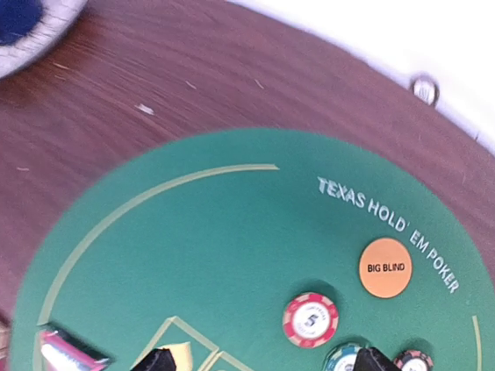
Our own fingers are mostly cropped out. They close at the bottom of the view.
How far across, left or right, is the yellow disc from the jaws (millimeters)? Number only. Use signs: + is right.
100
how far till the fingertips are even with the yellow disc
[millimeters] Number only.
126
